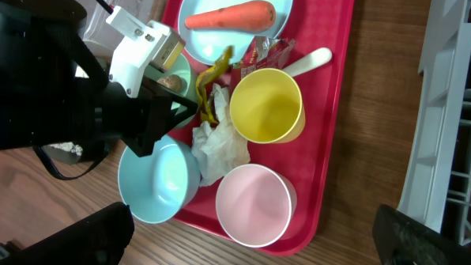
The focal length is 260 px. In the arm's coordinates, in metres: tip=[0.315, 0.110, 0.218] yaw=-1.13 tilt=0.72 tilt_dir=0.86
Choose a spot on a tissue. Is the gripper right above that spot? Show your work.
Tissue: at (220, 151)
Spot straight below the gripper: (314, 190)
Offset right in the image ≈ -0.103 m
Offset up in the image ≈ 0.045 m
Image right, in the arm's axes = (cos(yaw), sin(yaw)) = (cos(-1.13), sin(-1.13)) = (0.427, -0.904)
Image up, in the arm's axes = (-sin(yaw), cos(yaw)) = (0.904, 0.427)
Move = offset right · image right + offset up · image up = -0.103 · (0.427, -0.904) + 0.045 · (0.904, 0.427) = (-0.003, 0.112) m
New position = tip + move = (0.315, 0.110) + (-0.003, 0.112) = (0.312, 0.222) m
Length of the move = √((-0.003)² + 0.112²) = 0.112 m
Lined up (within 0.02 m)? 0.112 ≥ 0.02, so no
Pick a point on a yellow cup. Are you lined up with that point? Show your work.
Yellow cup: at (267, 115)
Spot straight below the gripper: (314, 190)
Offset right in the image ≈ -0.053 m
Offset up in the image ≈ 0.092 m
Image right, in the arm's axes = (cos(yaw), sin(yaw)) = (cos(-1.13), sin(-1.13)) = (0.427, -0.904)
Image up, in the arm's axes = (-sin(yaw), cos(yaw)) = (0.904, 0.427)
Move = offset right · image right + offset up · image up = -0.053 · (0.427, -0.904) + 0.092 · (0.904, 0.427) = (0.061, 0.087) m
New position = tip + move = (0.315, 0.110) + (0.061, 0.087) = (0.376, 0.197) m
Length of the move = √(0.061² + 0.087²) = 0.106 m
Lined up (within 0.02 m)? 0.106 ≥ 0.02, so no
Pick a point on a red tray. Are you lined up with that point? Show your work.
Red tray: at (318, 24)
Spot straight below the gripper: (314, 190)
Offset right in the image ≈ 0.016 m
Offset up in the image ≈ 0.215 m
Image right, in the arm's axes = (cos(yaw), sin(yaw)) = (cos(-1.13), sin(-1.13)) = (0.427, -0.904)
Image up, in the arm's axes = (-sin(yaw), cos(yaw)) = (0.904, 0.427)
Move = offset right · image right + offset up · image up = 0.016 · (0.427, -0.904) + 0.215 · (0.904, 0.427) = (0.201, 0.077) m
New position = tip + move = (0.315, 0.110) + (0.201, 0.077) = (0.516, 0.187) m
Length of the move = √(0.201² + 0.077²) = 0.215 m
Lined up (within 0.02 m)? 0.215 ≥ 0.02, so no
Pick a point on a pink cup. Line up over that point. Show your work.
Pink cup: at (257, 194)
Spot straight below the gripper: (314, 190)
Offset right in the image ≈ -0.068 m
Offset up in the image ≈ -0.006 m
Image right, in the arm's axes = (cos(yaw), sin(yaw)) = (cos(-1.13), sin(-1.13)) = (0.427, -0.904)
Image up, in the arm's axes = (-sin(yaw), cos(yaw)) = (0.904, 0.427)
Move = offset right · image right + offset up · image up = -0.068 · (0.427, -0.904) + (-0.006) · (0.904, 0.427) = (-0.034, 0.059) m
New position = tip + move = (0.315, 0.110) + (-0.034, 0.059) = (0.281, 0.169) m
Length of the move = √((-0.034)² + 0.059²) = 0.068 m
Lined up before moving (within 0.02 m)? 0.068 ≥ 0.02, so no
